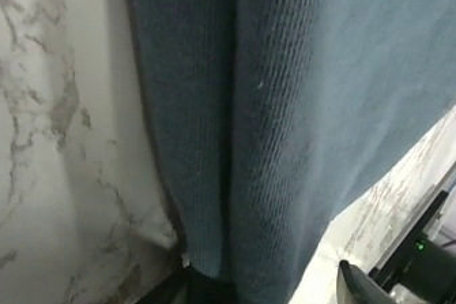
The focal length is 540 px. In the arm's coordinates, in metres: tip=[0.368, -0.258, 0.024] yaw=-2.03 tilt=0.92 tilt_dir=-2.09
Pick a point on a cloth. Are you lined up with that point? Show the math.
Cloth: pixel (319, 14)
Going straight down, the gripper lands at: (261, 273)
Error right in the image ≈ 0.004 m
Error up in the image ≈ 0.083 m
Image right, in the arm's axes = (cos(yaw), sin(yaw)) = (cos(-2.03), sin(-2.03)) = (-0.443, -0.896)
Image up, in the arm's axes = (-sin(yaw), cos(yaw)) = (0.896, -0.443)
Move = error right × image right + error up × image up = 0.004 × (-0.443, -0.896) + 0.083 × (0.896, -0.443) = (0.073, -0.040) m
Target = tip + move = (0.368, -0.258) + (0.073, -0.040) = (0.441, -0.298) m
Length of the move = √(0.073² + (-0.040)²) = 0.083 m
Lined up (within 0.02 m)? 0.083 ≥ 0.02, so no
